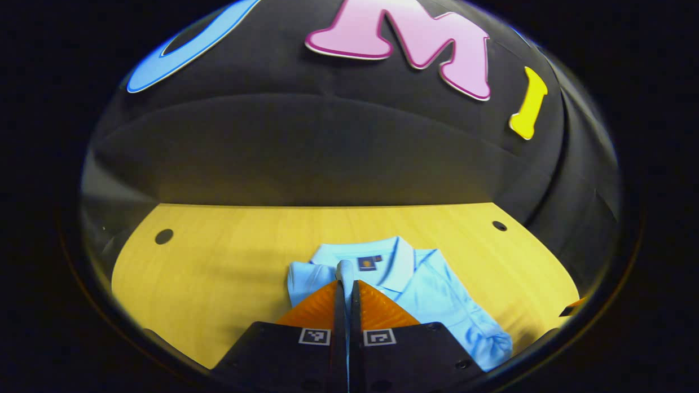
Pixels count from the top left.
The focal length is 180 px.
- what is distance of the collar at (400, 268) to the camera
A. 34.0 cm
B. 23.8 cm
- B
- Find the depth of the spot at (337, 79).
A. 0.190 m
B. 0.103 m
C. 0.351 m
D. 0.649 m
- A
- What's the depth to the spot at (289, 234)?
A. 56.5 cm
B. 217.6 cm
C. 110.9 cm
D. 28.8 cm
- D
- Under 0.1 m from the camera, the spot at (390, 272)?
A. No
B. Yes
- A
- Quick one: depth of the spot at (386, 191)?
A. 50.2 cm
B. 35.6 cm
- B
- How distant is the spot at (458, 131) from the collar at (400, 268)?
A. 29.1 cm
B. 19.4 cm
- A
